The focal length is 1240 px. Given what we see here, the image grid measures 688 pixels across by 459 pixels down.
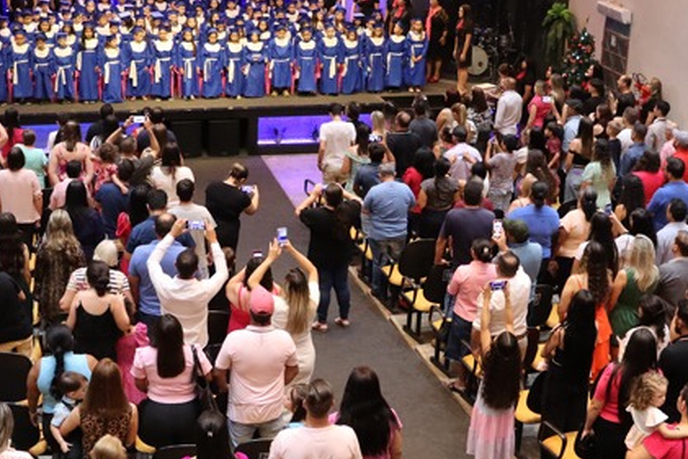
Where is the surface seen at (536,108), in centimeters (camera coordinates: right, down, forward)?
(223, -140, 1421)

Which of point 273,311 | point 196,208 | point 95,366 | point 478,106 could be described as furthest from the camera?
point 478,106

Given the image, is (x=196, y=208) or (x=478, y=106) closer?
(x=196, y=208)

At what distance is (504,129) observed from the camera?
1448 centimetres

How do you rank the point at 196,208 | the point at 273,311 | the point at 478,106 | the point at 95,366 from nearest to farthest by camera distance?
the point at 95,366 < the point at 273,311 < the point at 196,208 < the point at 478,106

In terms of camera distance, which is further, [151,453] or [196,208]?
[196,208]

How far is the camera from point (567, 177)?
11580mm

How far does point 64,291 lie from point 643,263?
148 inches

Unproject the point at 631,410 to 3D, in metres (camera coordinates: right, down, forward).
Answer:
(1.49, 0.94, 6.35)

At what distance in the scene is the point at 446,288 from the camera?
9.27m

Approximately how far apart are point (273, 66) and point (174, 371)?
1083 cm

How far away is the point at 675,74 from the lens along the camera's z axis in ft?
51.3

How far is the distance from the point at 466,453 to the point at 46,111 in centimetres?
941

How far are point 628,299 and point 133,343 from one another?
3230 millimetres

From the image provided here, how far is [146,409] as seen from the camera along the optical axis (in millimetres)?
6519

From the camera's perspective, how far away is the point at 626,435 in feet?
21.9

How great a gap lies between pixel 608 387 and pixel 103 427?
2.68 m

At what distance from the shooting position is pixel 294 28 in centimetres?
1715

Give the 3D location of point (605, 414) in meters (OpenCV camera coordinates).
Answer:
(1.44, 1.02, 6.74)

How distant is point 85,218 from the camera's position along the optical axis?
896 cm

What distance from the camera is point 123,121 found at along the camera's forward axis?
1519 cm

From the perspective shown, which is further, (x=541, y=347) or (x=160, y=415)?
(x=541, y=347)

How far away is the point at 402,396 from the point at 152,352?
294 cm
